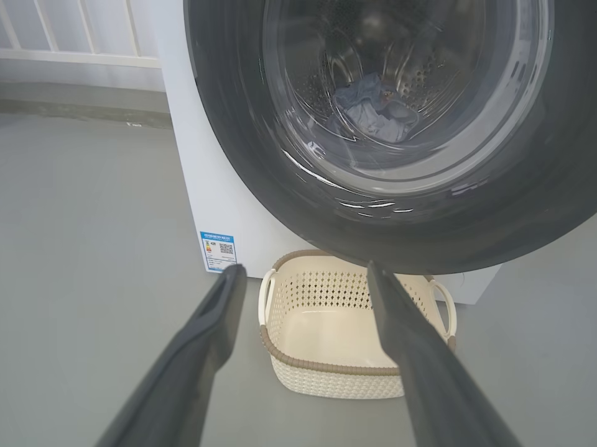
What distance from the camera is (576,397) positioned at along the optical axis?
48.3 centimetres

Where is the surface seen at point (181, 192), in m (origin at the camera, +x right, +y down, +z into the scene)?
(-0.337, -0.091, 0.899)

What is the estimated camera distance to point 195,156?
1.591 ft

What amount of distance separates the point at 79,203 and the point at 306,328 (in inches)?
28.51

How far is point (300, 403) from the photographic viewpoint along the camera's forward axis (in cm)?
48.1

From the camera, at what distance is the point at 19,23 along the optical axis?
3.438ft

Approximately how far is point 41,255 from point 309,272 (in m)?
0.62

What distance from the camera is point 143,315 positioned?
0.60 meters

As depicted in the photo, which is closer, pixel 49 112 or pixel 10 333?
pixel 10 333

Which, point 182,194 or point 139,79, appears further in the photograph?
point 139,79

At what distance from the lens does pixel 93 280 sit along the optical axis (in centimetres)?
66.2

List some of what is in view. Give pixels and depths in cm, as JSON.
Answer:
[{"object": "basket", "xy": [347, 336], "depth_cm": 57.7}, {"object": "white railing", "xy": [42, 55], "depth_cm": 110.5}]

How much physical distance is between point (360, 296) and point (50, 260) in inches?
27.23

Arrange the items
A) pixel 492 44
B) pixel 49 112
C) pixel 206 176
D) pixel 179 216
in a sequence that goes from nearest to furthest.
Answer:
pixel 492 44 → pixel 206 176 → pixel 179 216 → pixel 49 112

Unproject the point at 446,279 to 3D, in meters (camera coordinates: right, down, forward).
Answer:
(0.283, 0.109, 0.571)

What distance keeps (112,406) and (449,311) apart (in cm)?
53.2

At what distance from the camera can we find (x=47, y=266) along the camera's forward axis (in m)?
0.69

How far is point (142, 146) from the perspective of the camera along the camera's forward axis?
1.10 metres
